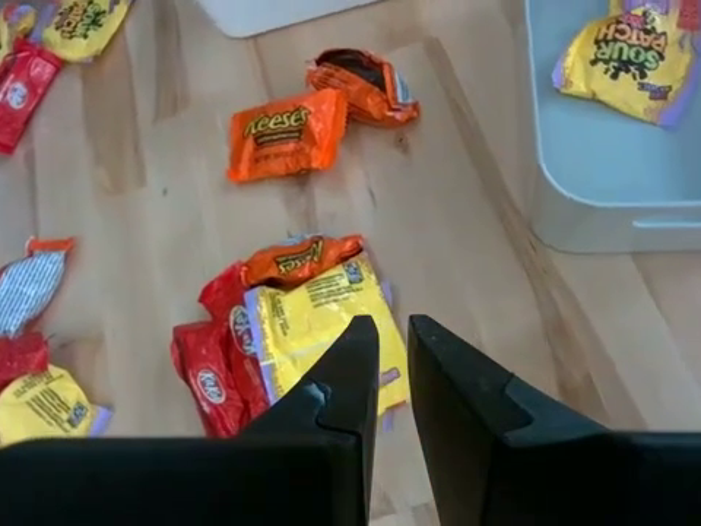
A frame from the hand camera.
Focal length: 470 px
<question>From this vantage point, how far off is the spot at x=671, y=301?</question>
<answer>approx. 23.8 centimeters</answer>
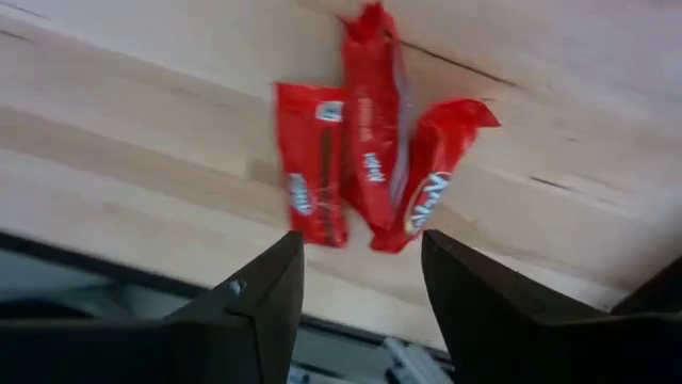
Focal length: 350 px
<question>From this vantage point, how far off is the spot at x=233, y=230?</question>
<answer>approx. 20.1 centimeters</answer>
